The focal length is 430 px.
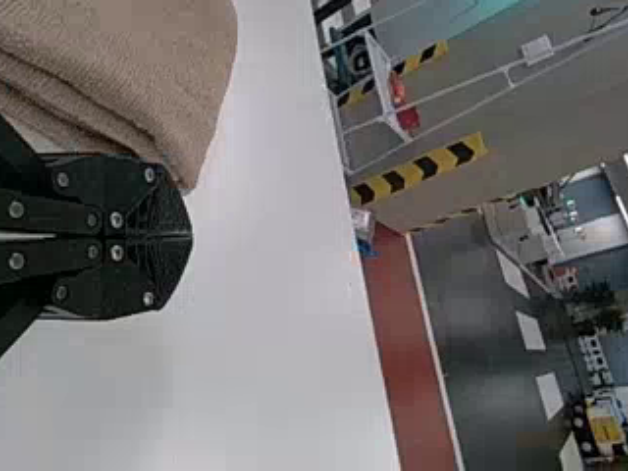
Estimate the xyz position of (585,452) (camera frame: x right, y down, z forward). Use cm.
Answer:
(454.2, 362.6, 685.8)

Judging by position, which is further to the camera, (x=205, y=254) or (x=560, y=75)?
(x=560, y=75)

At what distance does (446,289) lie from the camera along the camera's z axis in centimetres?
375.8

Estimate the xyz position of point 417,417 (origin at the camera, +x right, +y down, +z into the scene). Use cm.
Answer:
(61.7, 108.4, 251.4)

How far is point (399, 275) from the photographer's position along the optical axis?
2.96 m

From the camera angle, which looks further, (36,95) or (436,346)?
(436,346)

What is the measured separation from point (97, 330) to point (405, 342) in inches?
103.65

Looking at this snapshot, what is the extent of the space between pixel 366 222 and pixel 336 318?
1.84 m

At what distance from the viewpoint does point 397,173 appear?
2.29 m

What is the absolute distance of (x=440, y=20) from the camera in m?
2.31

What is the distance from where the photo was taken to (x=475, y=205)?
2.71 metres

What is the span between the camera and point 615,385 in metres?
11.54

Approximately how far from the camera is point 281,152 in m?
0.43

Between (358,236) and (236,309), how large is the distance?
191.9 cm

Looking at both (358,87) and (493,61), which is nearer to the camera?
(493,61)

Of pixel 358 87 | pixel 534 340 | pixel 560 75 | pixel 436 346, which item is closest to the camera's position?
pixel 560 75

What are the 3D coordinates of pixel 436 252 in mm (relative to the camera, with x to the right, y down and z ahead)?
(1129, 152, 3868)

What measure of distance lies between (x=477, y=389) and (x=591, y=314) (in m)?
11.04

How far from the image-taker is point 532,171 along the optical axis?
2.35 metres

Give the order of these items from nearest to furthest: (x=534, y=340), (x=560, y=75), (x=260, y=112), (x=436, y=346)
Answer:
(x=260, y=112) < (x=560, y=75) < (x=436, y=346) < (x=534, y=340)

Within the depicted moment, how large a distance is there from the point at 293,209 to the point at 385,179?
197.9cm

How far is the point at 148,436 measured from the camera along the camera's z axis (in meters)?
0.23

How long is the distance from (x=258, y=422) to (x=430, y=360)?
2.87m
